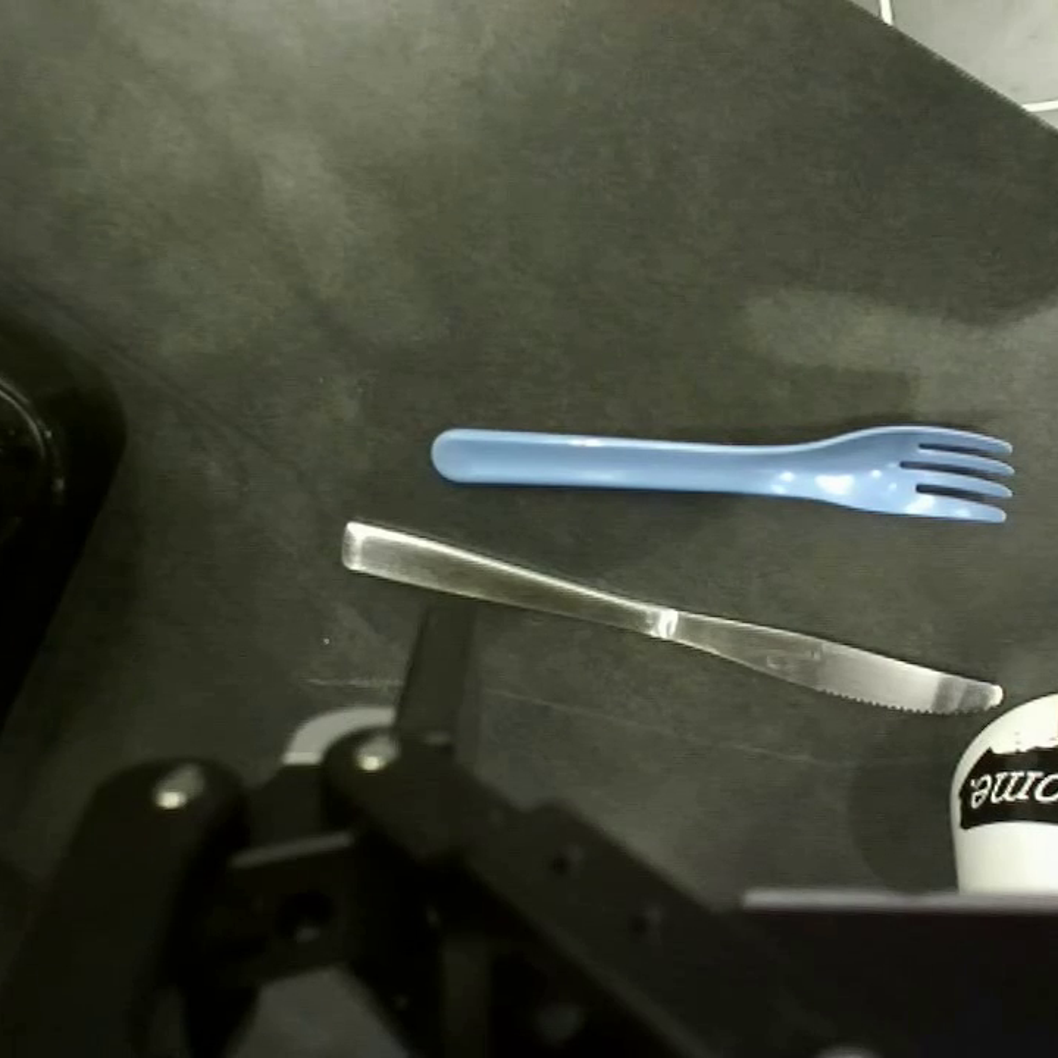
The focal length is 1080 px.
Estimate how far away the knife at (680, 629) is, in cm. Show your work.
True size ≈ 21.7 cm
Edges: (343, 542), (989, 709)
Size in the image = √((989 - 343)² + (709 - 542)²) = 667 px
Depth = focal length · true size / size in the image = 1080 · 21.7 / 667 = 35.1 cm
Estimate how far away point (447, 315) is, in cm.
33.1
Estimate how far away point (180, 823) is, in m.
0.10
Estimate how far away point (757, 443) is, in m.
0.32
